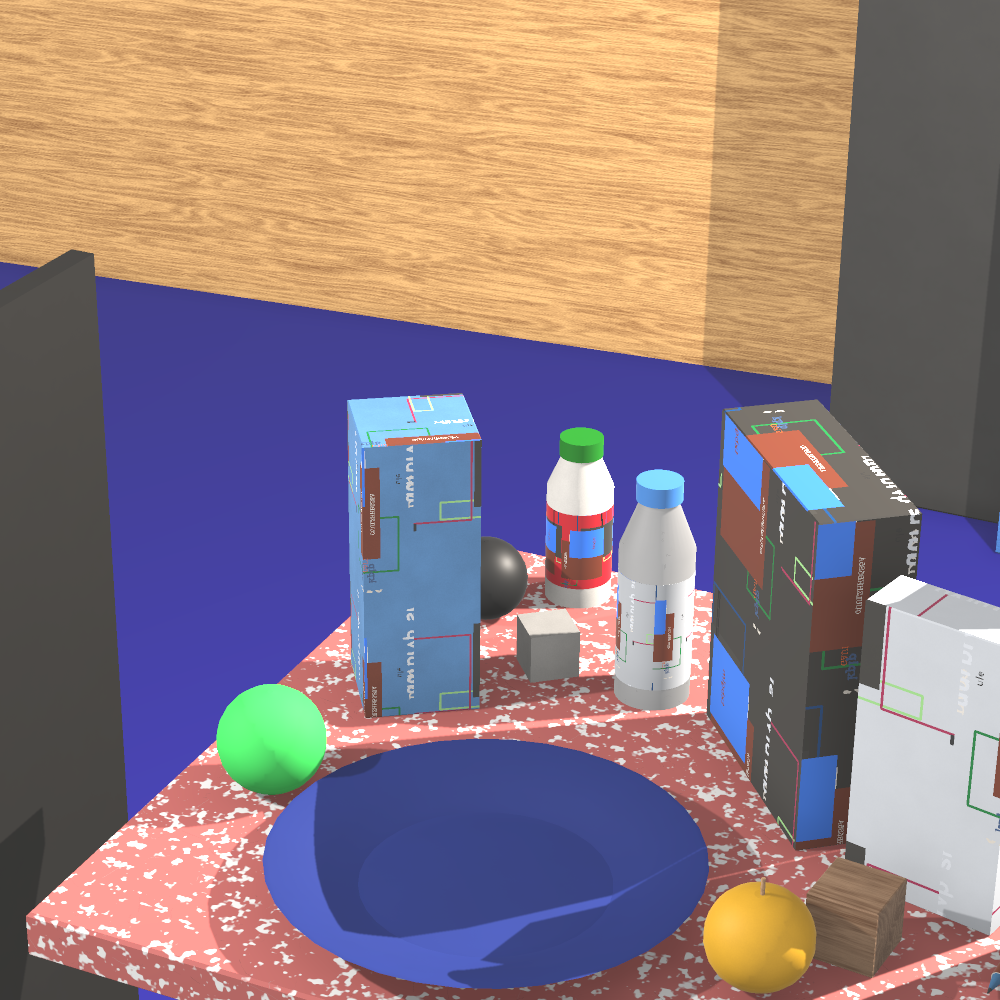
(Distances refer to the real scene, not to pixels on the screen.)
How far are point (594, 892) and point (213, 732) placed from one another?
1683 millimetres

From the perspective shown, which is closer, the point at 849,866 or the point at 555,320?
the point at 849,866

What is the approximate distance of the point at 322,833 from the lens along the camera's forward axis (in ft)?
5.050

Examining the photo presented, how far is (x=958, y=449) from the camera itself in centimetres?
364.3

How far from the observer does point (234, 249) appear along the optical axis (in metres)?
4.371

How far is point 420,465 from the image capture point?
63.49 inches

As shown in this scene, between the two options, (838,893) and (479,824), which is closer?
(838,893)

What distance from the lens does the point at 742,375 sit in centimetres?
412.9

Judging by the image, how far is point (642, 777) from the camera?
1581 mm

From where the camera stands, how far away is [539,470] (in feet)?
12.491

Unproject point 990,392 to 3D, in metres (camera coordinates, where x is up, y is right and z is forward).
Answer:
(0.147, 0.669, 3.589)

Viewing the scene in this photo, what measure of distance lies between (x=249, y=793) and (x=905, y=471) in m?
2.220

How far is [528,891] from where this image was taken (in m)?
1.505

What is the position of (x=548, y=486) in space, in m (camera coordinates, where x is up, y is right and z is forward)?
(0.009, 0.033, 1.801)

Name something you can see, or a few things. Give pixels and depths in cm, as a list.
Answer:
- box (798, 604): 150.3 cm
- bottle (655, 597): 166.1 cm

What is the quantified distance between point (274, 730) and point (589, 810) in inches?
7.63

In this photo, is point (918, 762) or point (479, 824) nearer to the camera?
point (918, 762)

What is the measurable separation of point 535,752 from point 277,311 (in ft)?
9.205
